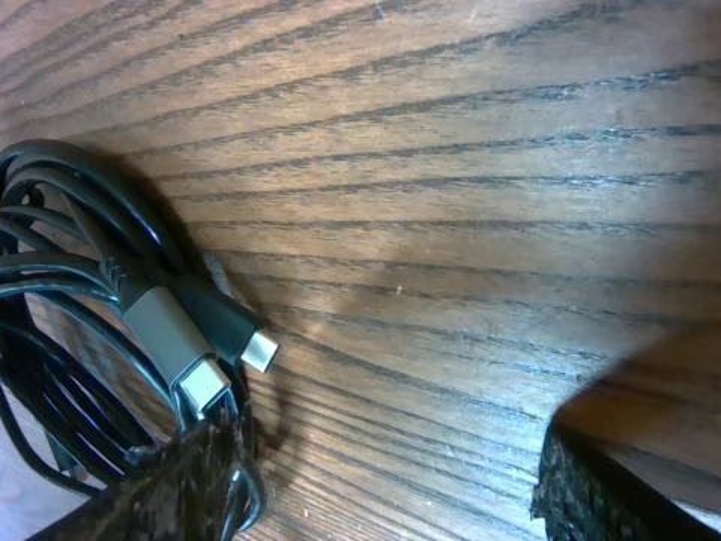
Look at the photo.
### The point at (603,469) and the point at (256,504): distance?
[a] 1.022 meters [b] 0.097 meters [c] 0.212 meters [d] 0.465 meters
b

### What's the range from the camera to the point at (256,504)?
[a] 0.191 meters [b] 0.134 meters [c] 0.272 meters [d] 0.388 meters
b

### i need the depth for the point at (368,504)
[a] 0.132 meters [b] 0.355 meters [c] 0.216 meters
a

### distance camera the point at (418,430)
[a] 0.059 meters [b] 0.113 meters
b

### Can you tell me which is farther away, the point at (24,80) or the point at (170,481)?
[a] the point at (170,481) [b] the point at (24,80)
b

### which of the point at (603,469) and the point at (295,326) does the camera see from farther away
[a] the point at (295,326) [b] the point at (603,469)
a

